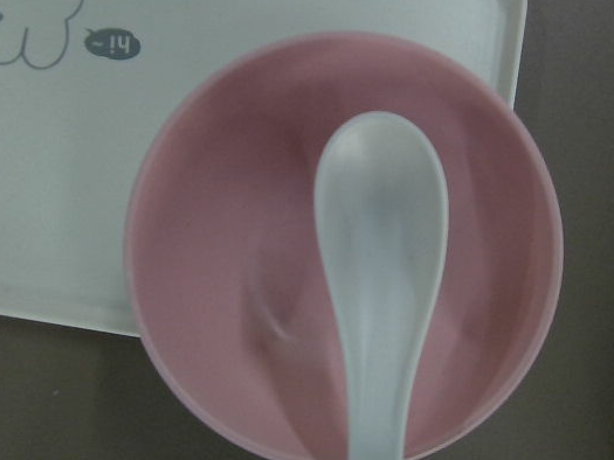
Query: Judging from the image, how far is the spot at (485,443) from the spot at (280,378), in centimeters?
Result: 12.1
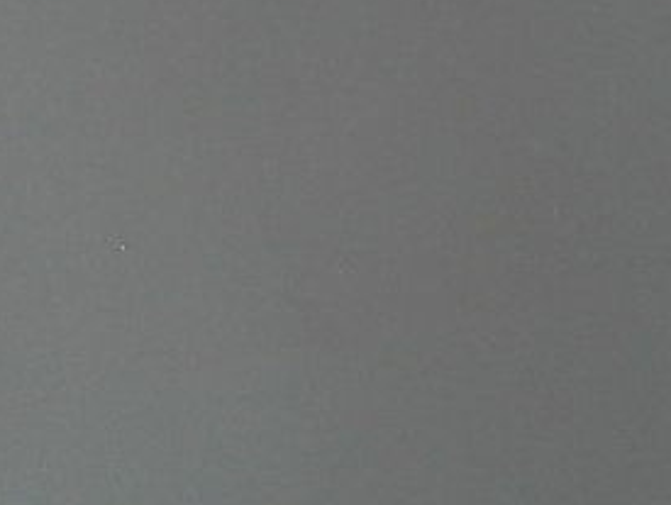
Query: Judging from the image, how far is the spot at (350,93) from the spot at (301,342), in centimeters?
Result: 7.9
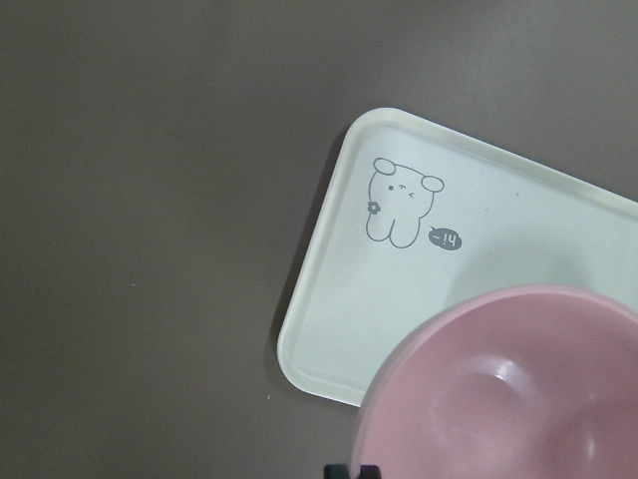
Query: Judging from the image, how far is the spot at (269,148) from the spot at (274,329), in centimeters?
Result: 13.5
